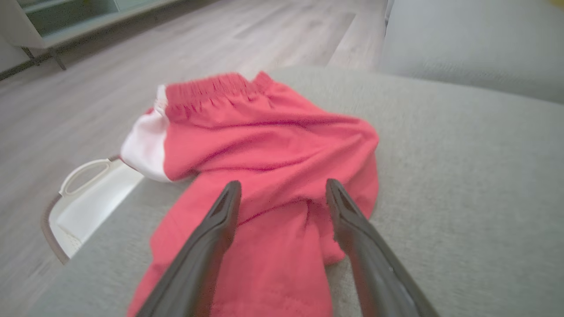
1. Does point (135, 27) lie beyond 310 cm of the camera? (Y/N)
N
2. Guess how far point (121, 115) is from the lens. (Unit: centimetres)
89.8 cm
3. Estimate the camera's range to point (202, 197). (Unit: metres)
0.144 m
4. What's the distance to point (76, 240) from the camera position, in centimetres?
42.2 cm
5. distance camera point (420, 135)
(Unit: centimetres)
19.4 cm
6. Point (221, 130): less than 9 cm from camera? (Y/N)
N
